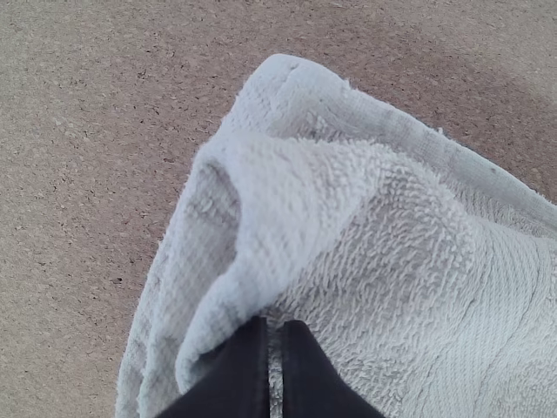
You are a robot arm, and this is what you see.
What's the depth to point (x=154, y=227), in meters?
Maybe 0.135 meters.
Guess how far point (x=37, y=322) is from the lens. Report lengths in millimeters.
Point (x=37, y=322) sits about 130 millimeters away.
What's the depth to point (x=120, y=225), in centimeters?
13.4 centimeters or so.
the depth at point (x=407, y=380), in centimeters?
I'd estimate 12.7 centimeters.
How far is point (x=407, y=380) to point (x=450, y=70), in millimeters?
I get 101 millimeters.
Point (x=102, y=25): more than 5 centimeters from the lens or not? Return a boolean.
true
